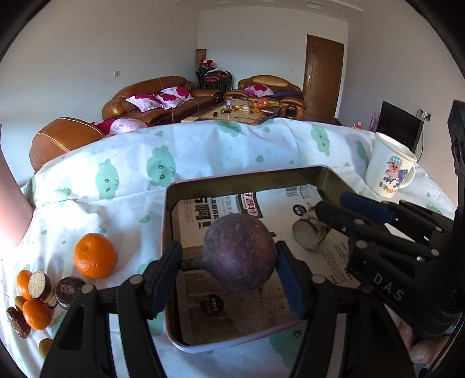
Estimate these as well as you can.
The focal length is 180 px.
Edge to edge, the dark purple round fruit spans four centimetres.
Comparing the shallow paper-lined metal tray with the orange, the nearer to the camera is the orange.
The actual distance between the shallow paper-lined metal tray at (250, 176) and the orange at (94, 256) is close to eighteen centimetres.
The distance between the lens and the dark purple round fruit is nine centimetres.
